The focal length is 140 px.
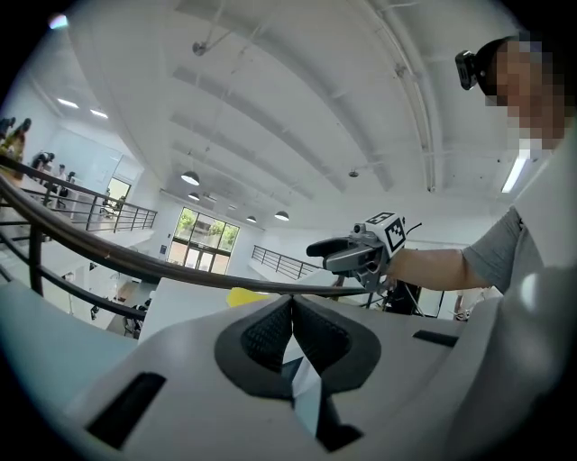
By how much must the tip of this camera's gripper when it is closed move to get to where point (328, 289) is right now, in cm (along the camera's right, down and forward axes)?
(27.7, 39.2, 82.7)

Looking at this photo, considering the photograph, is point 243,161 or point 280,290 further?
point 243,161

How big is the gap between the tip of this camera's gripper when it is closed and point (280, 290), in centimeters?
61.9

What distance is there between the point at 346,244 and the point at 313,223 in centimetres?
512.4

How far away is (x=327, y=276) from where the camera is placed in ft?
10.28

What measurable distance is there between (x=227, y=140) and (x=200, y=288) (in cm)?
444.8

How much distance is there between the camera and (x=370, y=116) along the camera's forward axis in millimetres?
1761

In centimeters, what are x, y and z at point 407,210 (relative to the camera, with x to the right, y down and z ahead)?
(330.3, -53.7, 310.1)

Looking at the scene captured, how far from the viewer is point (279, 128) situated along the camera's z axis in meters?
2.77

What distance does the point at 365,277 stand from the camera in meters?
0.26

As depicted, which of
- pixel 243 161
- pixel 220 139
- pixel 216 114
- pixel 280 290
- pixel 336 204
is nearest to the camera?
pixel 280 290

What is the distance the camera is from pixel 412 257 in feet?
0.78

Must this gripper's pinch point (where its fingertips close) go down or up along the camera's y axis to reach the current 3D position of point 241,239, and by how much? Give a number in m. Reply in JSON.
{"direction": "down", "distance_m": 0.451}

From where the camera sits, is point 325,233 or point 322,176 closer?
point 322,176

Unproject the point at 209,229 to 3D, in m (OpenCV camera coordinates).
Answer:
(-4.070, -0.010, 6.315)

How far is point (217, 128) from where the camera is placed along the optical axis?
2936mm

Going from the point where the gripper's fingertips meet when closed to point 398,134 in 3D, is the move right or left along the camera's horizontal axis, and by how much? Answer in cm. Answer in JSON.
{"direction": "right", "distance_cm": 200.0}

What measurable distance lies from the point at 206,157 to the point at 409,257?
5.62 m

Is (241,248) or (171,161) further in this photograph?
(241,248)

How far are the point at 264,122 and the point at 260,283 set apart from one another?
335.6 centimetres

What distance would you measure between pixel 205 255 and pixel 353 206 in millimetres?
7108

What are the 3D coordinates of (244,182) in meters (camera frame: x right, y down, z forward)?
(-1.745, -1.821, 4.957)

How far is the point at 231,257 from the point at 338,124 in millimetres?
6850

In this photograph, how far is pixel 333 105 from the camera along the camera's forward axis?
68.47 inches

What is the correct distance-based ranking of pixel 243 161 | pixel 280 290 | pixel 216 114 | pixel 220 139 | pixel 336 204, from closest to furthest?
1. pixel 280 290
2. pixel 216 114
3. pixel 220 139
4. pixel 243 161
5. pixel 336 204

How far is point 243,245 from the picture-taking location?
22.431ft

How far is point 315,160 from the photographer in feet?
11.55
